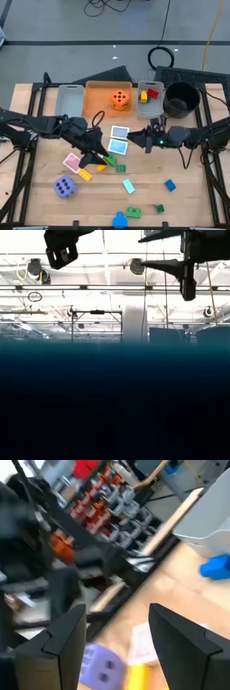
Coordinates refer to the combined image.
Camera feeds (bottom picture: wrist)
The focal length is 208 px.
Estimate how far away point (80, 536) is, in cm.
56.4
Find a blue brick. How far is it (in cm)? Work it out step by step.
Pixel: (218, 567)
Edge pixels: (216, 555), (221, 579)
Size in the image = √((221 − 216)² + (579 − 555)²) = 25 px
Real size ≈ 4.4 cm
Distance = focal length × real size / size in the image = 208 × 4.4 / 25 = 36.6 cm
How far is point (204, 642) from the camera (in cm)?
6.4
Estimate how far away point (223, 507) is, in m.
0.473
